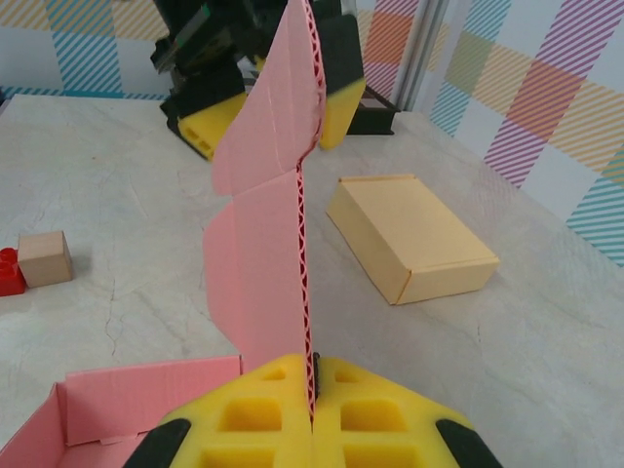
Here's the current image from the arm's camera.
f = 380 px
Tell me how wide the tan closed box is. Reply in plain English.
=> That'd be about 167 mm.
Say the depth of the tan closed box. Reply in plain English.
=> The camera is 356 mm from the tan closed box.
